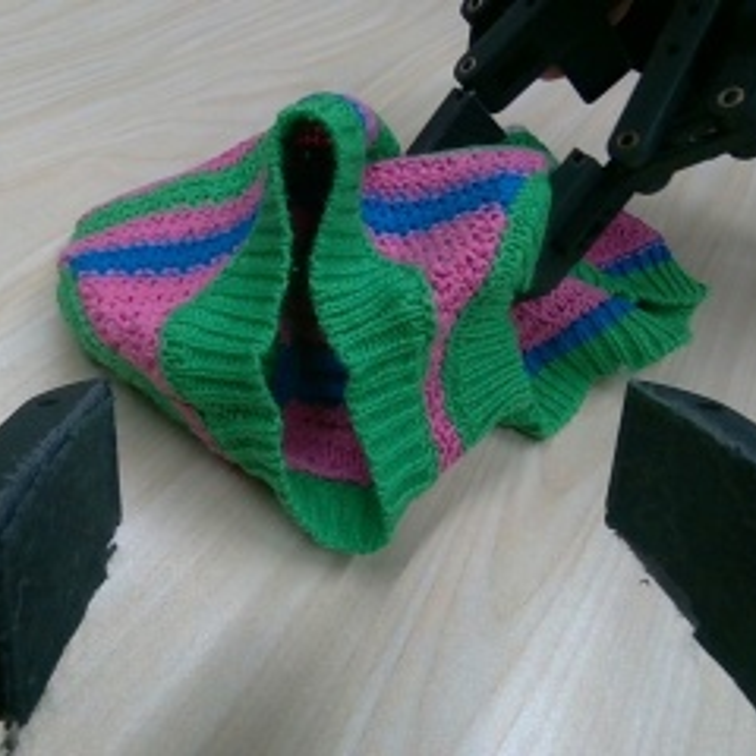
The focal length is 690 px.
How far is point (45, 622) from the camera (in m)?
0.076
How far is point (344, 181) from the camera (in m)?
0.139
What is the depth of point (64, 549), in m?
0.081
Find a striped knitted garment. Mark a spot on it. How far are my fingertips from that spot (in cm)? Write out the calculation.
Where the fingertips would meet: pixel (364, 423), depth ≈ 11.4 cm
Striped knitted garment: pixel (348, 338), depth ≈ 14.3 cm
Forward = object depth - fingertip depth = 14.3 - 11.4 = 2.9 cm
Right of the fingertips ≈ -0.1 cm
Down from the fingertips ≈ -1.6 cm
Total distance = √(forward² + right² + down²) = √(2.9² + (-0.1)² + (-1.6)²) = 3.3 cm
